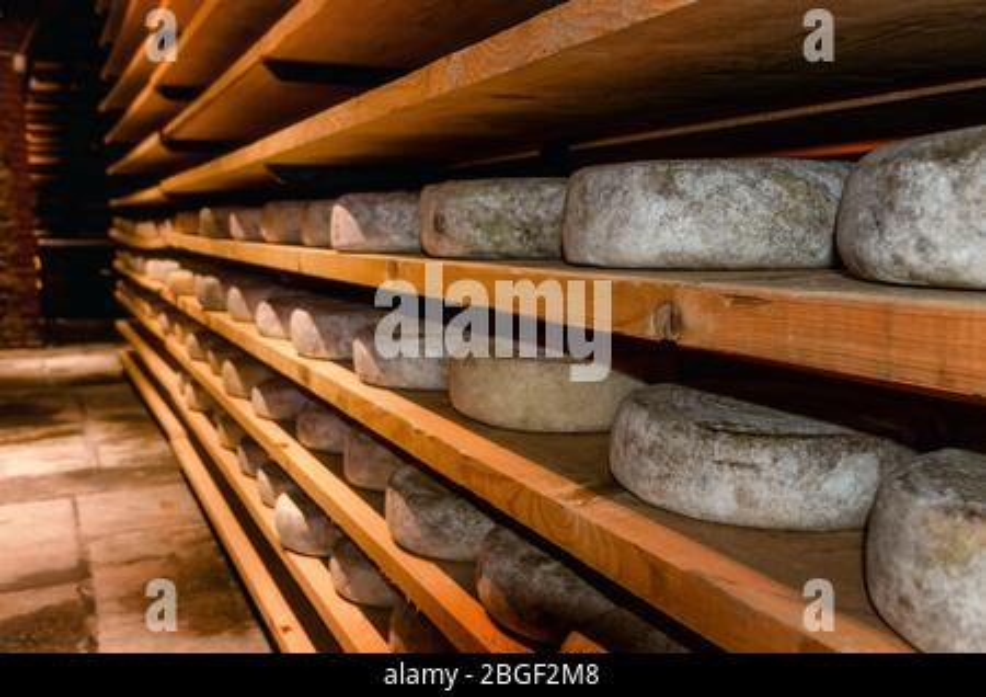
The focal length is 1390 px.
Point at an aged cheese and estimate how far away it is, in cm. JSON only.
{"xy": [746, 461], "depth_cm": 142.3}
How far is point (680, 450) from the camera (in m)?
1.465
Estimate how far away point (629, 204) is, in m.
1.485
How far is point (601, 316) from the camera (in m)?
1.446
